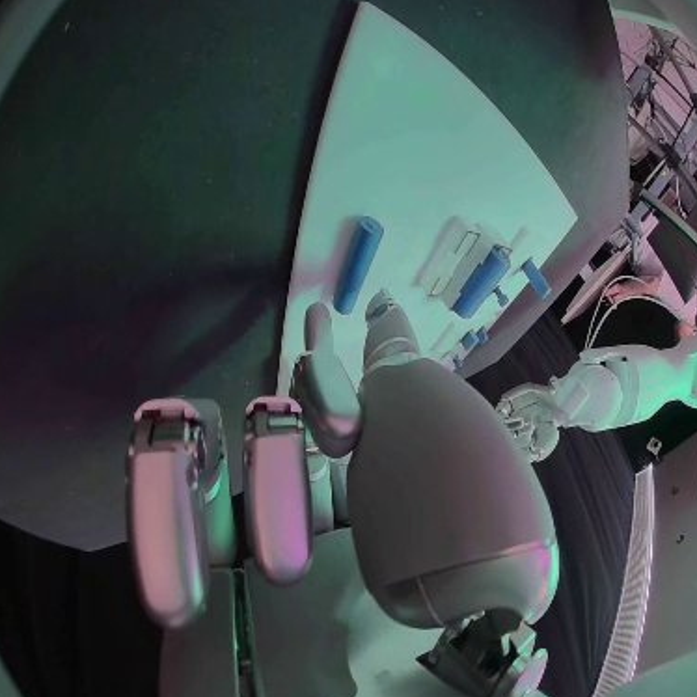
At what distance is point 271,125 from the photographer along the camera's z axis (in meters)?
0.08

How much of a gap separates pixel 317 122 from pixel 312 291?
79mm

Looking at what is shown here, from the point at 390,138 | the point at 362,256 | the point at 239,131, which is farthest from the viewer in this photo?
the point at 362,256

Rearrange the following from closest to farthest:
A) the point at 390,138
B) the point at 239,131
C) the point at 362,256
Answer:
the point at 239,131 < the point at 390,138 < the point at 362,256

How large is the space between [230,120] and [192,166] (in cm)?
2.0

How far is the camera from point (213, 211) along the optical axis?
0.10 meters

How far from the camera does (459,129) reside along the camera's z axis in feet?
0.37

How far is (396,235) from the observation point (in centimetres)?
15.3

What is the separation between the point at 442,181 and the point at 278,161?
97 mm

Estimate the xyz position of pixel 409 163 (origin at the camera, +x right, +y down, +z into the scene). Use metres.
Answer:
(0.030, -0.079, 0.118)

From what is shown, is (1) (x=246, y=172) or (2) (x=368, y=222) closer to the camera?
(1) (x=246, y=172)

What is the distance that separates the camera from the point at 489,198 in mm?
163

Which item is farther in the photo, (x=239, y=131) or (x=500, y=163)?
(x=500, y=163)

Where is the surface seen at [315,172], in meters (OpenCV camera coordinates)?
(-0.015, -0.062, 0.102)

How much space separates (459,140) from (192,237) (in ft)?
0.47

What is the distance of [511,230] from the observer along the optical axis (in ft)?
0.68

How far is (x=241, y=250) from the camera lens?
0.382 feet

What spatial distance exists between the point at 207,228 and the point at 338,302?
8.1cm

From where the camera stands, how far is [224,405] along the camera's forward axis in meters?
0.20

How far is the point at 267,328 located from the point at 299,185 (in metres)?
0.08

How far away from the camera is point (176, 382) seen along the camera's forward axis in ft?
0.48

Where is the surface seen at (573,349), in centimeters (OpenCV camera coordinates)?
(186.6, -4.1, 157.1)

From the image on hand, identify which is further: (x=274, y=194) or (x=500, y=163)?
(x=500, y=163)
